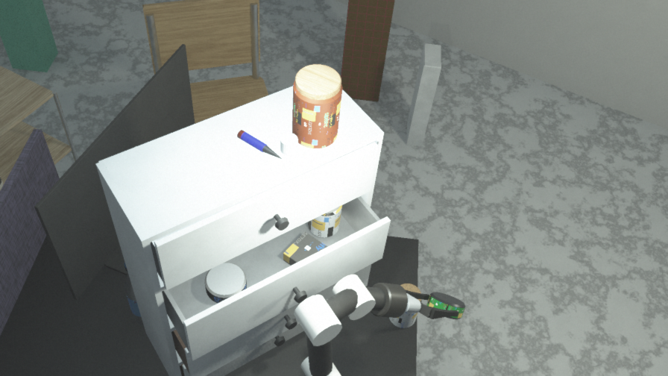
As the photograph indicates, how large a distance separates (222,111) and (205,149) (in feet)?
4.704

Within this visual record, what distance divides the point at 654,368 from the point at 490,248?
2.513 ft

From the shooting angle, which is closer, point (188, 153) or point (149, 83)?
point (188, 153)

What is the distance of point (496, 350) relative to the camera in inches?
101.26

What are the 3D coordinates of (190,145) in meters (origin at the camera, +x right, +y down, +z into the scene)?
(-0.265, -0.078, 1.245)

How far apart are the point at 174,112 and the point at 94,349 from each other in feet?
2.028

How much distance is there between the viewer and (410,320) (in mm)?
1711

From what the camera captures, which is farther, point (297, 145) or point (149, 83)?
point (149, 83)

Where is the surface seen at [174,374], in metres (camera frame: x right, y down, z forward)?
(-0.354, 0.415, 1.499)

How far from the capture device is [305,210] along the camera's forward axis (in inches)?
51.54

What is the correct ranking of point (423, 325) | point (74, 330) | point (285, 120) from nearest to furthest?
point (285, 120), point (74, 330), point (423, 325)

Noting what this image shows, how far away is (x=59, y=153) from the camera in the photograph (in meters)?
2.359

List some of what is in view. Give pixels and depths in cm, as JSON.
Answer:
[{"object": "can", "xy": [446, 304], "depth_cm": 152.3}, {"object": "marker", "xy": [256, 143], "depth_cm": 123.9}, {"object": "jar", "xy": [316, 106], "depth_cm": 117.2}]

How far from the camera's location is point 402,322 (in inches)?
67.56

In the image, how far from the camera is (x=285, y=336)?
1.657 metres

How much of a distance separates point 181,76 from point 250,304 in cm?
68.4

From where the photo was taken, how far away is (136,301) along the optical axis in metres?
1.610

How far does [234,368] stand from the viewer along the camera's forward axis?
5.306 ft
